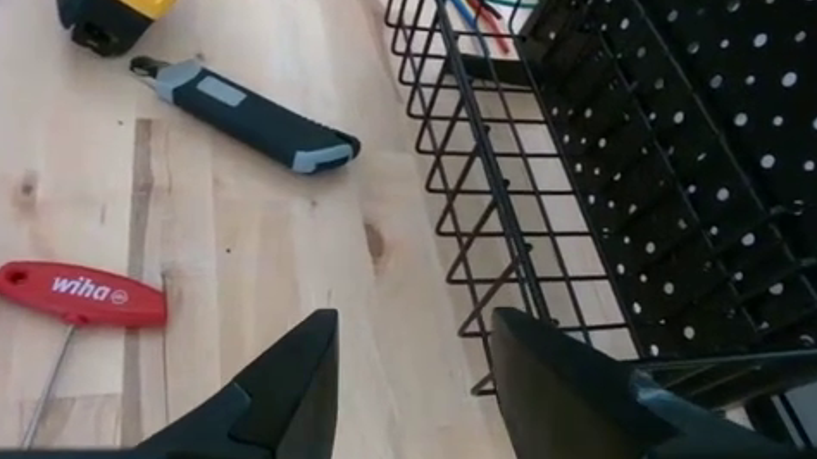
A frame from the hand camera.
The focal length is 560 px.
Would cropping away the right half of this picture keep the red-handled hex key at (x=76, y=292) in view?
[A] no
[B] yes
=> B
Drag the red-handled hex key at (x=76, y=292) horizontally toward the nearest side edge of the frame. Which of its sides is at the back, left or right?
[A] left
[B] right
=> B
